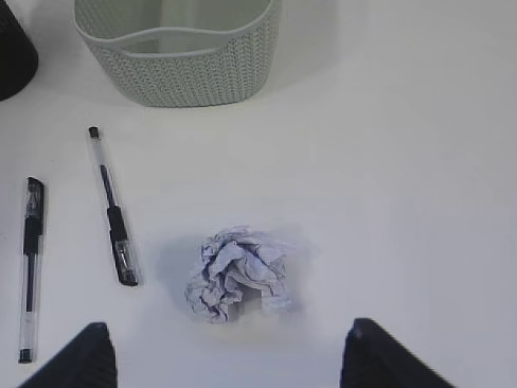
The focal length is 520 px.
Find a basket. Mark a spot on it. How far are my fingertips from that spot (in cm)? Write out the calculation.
Where the fingertips would meet: pixel (224, 336), depth ≈ 12.1 cm
Basket: pixel (175, 50), depth ≈ 36.5 cm
Forward = object depth − fingertip depth = 36.5 − 12.1 = 24.4 cm
Right of the fingertips ≈ -3.7 cm
Down from the fingertips ≈ -14.9 cm
Distance = √(forward² + right² + down²) = √(24.4² + (-3.7)² + (-14.9)²) = 28.8 cm
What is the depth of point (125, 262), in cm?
38.1
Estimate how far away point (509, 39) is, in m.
0.421
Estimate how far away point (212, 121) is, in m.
0.432
